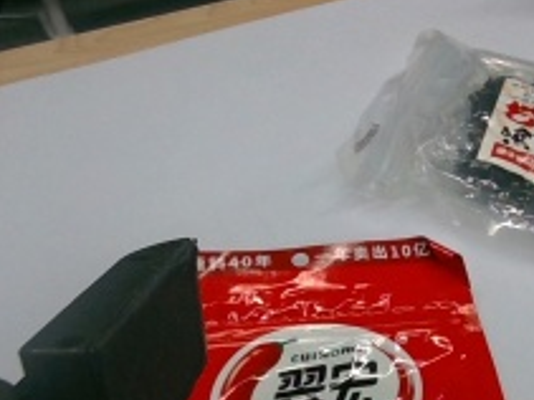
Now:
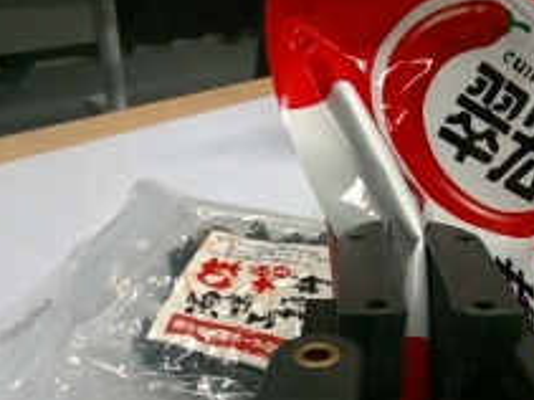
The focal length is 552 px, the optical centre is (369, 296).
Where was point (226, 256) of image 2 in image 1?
[524, 101]
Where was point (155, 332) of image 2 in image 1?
[483, 155]
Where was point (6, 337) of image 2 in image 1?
[358, 148]
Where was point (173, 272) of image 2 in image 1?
[484, 109]
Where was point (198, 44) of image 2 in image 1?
out of view
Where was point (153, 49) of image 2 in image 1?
out of view
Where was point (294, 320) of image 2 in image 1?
out of view
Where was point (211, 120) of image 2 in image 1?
out of view
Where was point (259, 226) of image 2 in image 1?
out of view
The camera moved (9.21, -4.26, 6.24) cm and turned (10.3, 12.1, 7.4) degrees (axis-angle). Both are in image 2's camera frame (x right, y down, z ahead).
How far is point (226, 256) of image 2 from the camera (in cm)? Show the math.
In image 1: (524, 101)
Lens distortion: small
Without the rotation = (524, 101) rotated by (-10.3, -12.1, -7.4) degrees = (381, 202)
Disparity in x = 381 - 226 = 155 px
Pixels from centre = 381 - 369 = 12 px
Depth = (focal length · move right - pixels from centre · move ahead) / disparity = (552 · 9.21 - 12 · 6.24) / 155 = (5083.92 - 74.88) / 155 = 5009.04 / 155 = 32.3 cm
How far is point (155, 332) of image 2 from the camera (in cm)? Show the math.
In image 1: (483, 155)
Lens distortion: small
Without the rotation = (483, 155) rotated by (-10.3, -12.1, -7.4) degrees = (351, 253)
Disparity in x = 351 - 155 = 196 px
Pixels from centre = 351 - 369 = -18 px
Depth = (focal length · move right - pixels from centre · move ahead) / disparity = (552 · 9.21 - (-18) · 6.24) / 196 = (5083.92 - (-112.32)) / 196 = 5196.24 / 196 = 26.5 cm
